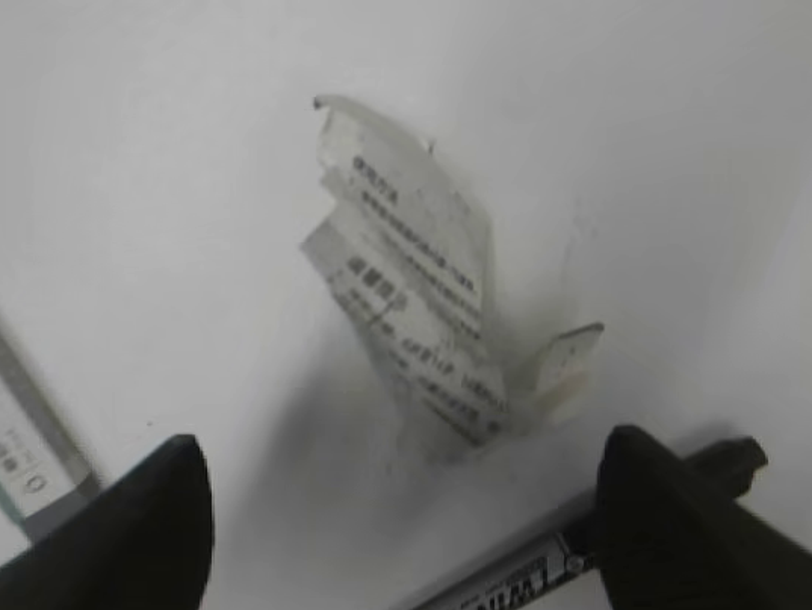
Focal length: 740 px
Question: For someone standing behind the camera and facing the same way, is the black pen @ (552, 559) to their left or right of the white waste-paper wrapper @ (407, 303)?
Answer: Right.

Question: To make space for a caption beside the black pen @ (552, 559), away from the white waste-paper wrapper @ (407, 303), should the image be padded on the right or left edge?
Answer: Right.

